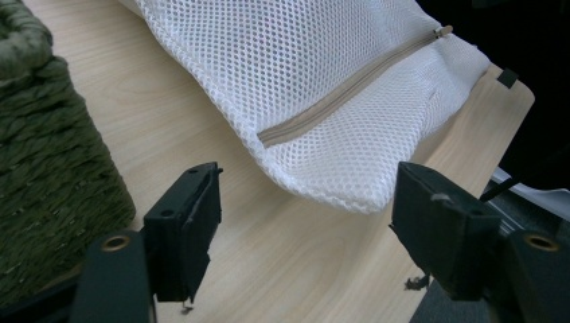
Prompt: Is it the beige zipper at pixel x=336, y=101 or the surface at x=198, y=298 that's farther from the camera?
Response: beige zipper at pixel x=336, y=101

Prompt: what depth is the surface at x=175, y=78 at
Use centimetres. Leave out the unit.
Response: 24.1

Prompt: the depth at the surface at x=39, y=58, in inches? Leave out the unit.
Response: 2.9

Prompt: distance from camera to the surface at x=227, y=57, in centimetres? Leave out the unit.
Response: 20.4

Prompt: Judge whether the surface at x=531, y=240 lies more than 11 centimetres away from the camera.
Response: No.

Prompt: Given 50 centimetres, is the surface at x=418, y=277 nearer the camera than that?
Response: Yes.

